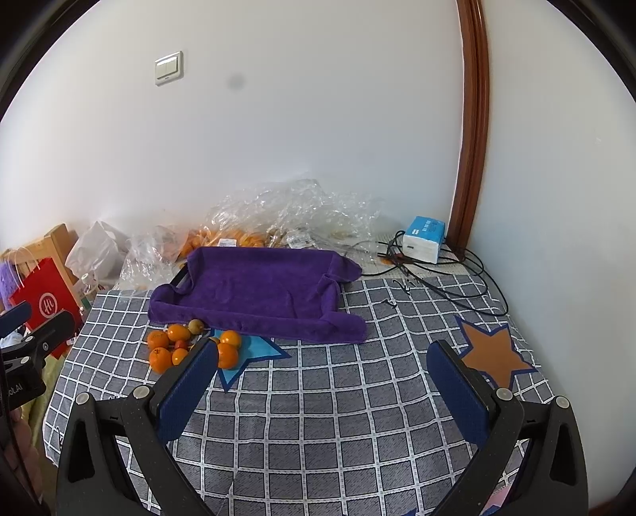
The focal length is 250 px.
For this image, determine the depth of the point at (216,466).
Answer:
~0.198 m
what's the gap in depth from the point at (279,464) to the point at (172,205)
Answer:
~0.394 m
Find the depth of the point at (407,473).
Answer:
~0.195 m
